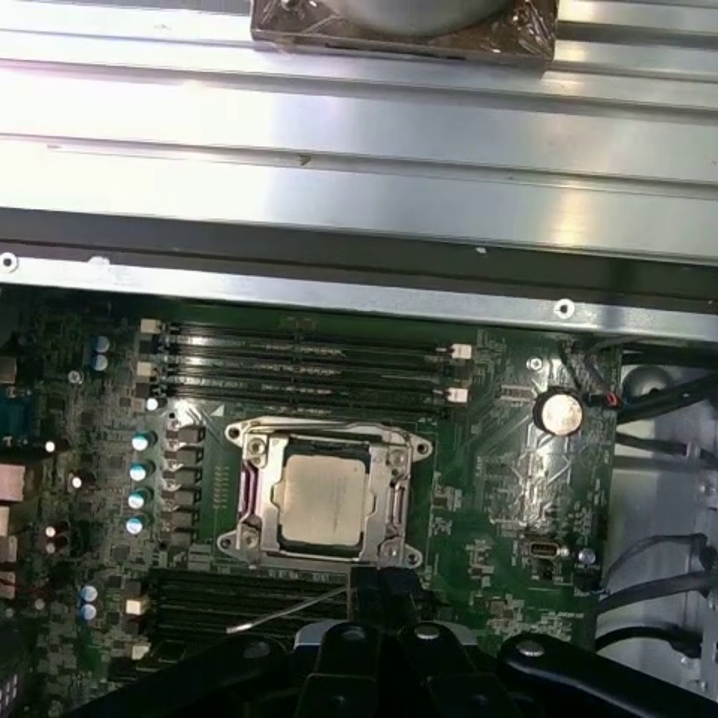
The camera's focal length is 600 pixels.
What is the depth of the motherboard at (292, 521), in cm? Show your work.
Physical size: about 29.2 cm
Endpoints: (8, 499), (603, 545)
Size in the image = sqrt((603 - 8)^2 + (545 - 499)^2) = 597 px
Distance from the camera = focal length * physical size / size in the image = 600 * 29.2 / 597 = 29.3 cm
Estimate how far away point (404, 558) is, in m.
0.30
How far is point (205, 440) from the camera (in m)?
0.30
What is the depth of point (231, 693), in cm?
9.7
